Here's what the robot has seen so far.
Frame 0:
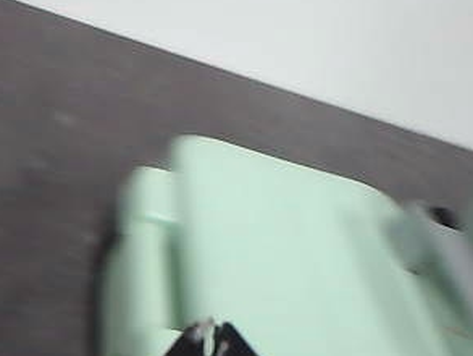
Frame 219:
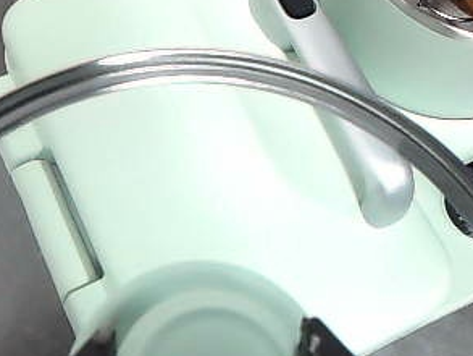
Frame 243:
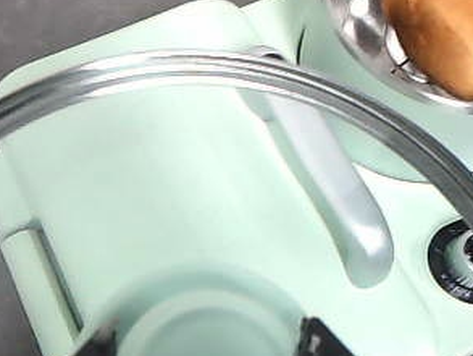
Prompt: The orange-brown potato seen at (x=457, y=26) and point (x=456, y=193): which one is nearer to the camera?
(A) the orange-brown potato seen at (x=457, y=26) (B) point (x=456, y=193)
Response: (B) point (x=456, y=193)

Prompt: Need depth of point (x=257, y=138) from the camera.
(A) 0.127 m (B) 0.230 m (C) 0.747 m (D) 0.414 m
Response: (D) 0.414 m

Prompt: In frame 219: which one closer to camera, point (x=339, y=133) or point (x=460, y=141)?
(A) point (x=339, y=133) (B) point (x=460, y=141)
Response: (A) point (x=339, y=133)

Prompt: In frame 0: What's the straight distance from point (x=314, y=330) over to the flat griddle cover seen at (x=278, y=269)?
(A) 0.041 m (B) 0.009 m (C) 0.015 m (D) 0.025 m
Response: (A) 0.041 m

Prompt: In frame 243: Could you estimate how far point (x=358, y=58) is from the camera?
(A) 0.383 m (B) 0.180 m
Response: (A) 0.383 m

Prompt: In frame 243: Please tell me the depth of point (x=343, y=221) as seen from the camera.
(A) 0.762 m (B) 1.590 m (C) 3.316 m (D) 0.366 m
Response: (D) 0.366 m

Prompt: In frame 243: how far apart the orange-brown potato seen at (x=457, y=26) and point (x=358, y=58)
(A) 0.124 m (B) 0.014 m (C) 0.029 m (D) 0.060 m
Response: (D) 0.060 m

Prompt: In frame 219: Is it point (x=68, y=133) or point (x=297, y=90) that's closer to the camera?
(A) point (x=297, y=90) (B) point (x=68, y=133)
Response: (A) point (x=297, y=90)

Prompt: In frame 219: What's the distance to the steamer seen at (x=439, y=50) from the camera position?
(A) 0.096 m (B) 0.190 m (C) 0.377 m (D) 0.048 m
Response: (C) 0.377 m

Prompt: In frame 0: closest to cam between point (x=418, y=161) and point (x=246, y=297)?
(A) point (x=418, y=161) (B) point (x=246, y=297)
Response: (B) point (x=246, y=297)

